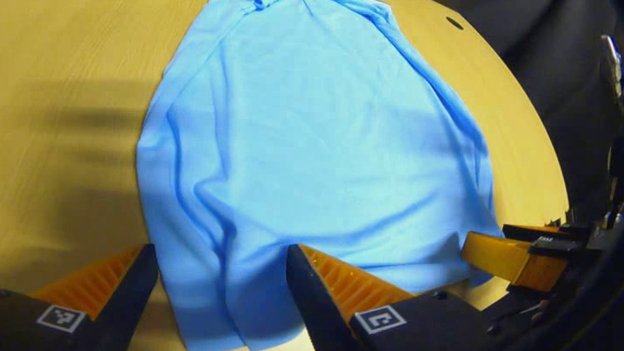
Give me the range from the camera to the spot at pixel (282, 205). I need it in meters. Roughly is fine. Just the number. 0.18
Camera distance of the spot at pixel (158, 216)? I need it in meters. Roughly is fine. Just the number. 0.14
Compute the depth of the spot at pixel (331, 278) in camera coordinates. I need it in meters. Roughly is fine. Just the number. 0.12
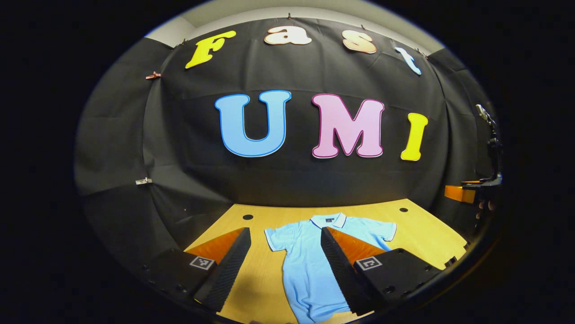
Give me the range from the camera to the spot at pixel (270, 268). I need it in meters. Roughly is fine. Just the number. 0.33
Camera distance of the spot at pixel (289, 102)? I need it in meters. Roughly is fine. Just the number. 0.55
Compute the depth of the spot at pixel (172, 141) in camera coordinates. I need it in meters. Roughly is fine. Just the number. 0.59
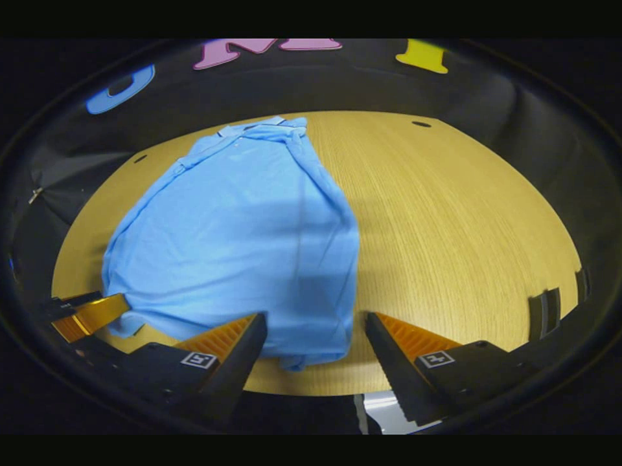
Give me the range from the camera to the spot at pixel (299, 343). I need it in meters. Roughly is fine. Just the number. 0.14
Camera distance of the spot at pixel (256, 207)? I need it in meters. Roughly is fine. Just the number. 0.25
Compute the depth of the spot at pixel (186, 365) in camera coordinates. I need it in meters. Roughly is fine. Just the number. 0.06
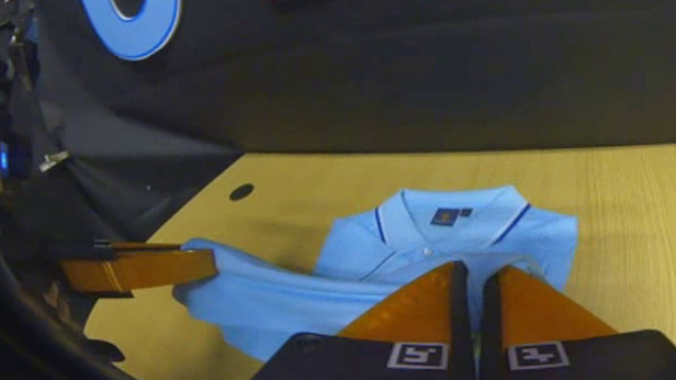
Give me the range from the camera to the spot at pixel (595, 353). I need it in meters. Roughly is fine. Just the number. 0.06
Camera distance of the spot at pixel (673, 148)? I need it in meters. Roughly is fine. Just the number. 0.28
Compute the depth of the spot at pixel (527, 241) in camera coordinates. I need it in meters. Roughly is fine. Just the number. 0.31
